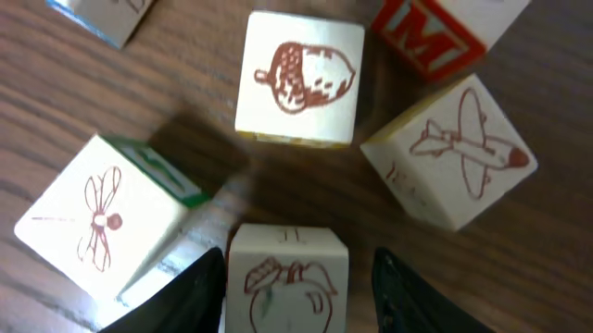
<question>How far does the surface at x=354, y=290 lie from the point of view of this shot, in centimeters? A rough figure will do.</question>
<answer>11 cm</answer>
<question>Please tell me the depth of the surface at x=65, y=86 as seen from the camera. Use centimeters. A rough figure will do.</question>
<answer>10 cm</answer>
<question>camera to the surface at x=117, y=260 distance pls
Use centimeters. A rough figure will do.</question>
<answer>7 cm</answer>
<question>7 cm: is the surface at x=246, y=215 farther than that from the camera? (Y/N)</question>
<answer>Y</answer>
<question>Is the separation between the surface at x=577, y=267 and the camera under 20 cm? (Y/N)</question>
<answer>Y</answer>
